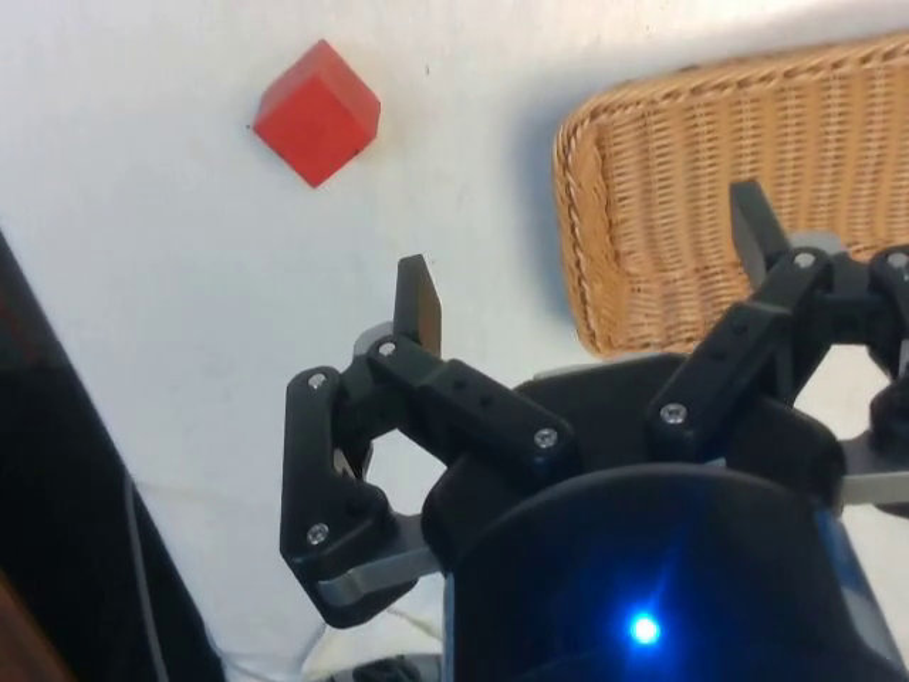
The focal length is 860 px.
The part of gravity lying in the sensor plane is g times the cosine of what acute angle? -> 51°
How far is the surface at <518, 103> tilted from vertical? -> 90°
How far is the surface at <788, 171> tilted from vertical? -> 86°
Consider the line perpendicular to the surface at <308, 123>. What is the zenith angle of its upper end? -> 2°
